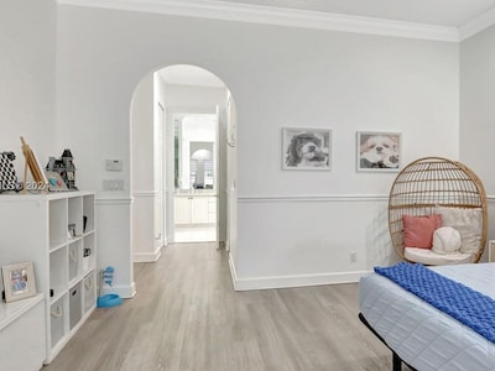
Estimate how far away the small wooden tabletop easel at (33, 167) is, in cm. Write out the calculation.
Edge pixels: (22, 136), (25, 191)
Real span ≈ 37.8 cm
Apparent span = √((25 - 22)² + (191 - 136)²) = 55 px
Focal length ≈ 330 px
Distance = focal length × real span / apparent span = 330 × 37.8 / 55 = 226.8 cm
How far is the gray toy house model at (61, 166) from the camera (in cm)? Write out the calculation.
Edge pixels: (67, 148), (67, 189)
Real span ≈ 34.7 cm
Apparent span = 189 - 148 = 41 px
Distance = focal length × real span / apparent span = 330 × 34.7 / 41 = 279.3 cm
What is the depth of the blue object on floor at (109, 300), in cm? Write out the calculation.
Edge pixels: (97, 301), (122, 299)
Real span ≈ 22.4 cm
Apparent span = √((122 - 97)² + (301 - 299)²) = 25 px
Distance = focal length × real span / apparent span = 330 × 22.4 / 25 = 295.7 cm
